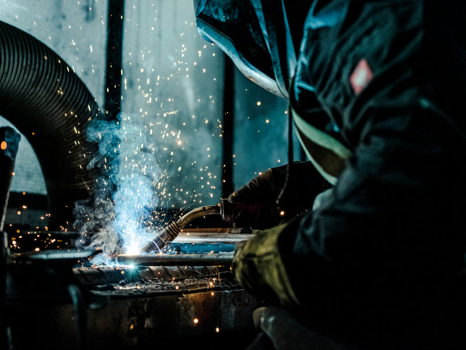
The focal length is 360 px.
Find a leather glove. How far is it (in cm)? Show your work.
Position in the image: (268, 193)
Opposite edges: (223, 217), (320, 175)
Size in the image = √((320 − 223)² + (217 − 175)²) = 106 px
Physical size ≈ 22.4 cm
Distance = focal length × physical size / size in the image = 360 × 22.4 / 106 = 76.1 cm
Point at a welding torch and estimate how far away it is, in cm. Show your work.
Position in the image: (177, 227)
Opposite edges: (141, 251), (218, 205)
Size in the image = √((218 − 141)² + (251 − 205)²) = 90 px
Physical size ≈ 20.4 cm
Distance = focal length × physical size / size in the image = 360 × 20.4 / 90 = 81.6 cm
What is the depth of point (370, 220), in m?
0.317
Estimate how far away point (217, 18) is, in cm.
58.4
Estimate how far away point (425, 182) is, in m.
0.310
